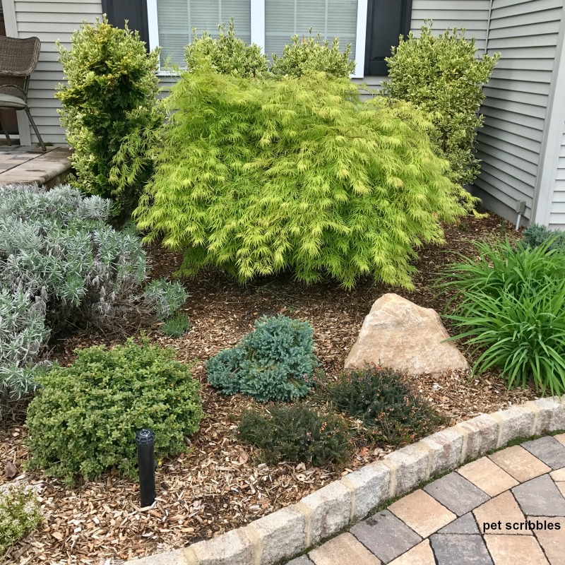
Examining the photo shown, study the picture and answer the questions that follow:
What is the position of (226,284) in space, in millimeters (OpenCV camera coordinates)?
(-455, 20, 4441)

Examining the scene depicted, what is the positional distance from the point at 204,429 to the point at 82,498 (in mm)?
669

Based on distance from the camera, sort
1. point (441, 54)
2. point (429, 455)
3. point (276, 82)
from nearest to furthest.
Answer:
point (429, 455), point (276, 82), point (441, 54)

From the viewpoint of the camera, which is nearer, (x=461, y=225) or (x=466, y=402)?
(x=466, y=402)

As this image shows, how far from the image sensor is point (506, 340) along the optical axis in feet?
10.5

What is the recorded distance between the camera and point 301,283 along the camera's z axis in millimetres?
4391

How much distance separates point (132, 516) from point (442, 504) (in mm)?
1394

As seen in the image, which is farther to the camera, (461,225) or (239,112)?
(461,225)

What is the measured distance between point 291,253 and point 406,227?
32.9 inches

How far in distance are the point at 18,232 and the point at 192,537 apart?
2.13 metres

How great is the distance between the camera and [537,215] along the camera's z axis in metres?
5.43

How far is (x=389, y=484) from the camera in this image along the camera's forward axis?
8.34 feet

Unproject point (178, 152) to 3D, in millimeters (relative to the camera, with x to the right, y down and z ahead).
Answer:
(-769, -962, 4043)

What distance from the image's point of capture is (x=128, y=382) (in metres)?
2.63

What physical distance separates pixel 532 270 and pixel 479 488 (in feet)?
5.44

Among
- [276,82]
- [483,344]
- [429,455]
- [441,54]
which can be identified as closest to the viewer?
[429,455]

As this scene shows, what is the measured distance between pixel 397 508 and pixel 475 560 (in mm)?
397

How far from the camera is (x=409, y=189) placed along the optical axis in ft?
12.5

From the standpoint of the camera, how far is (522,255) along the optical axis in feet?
12.6

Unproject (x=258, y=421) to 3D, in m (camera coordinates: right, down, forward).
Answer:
(-0.12, 0.68, 2.68)

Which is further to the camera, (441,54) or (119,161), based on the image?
(441,54)

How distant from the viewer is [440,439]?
2736 millimetres

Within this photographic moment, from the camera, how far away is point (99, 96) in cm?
445
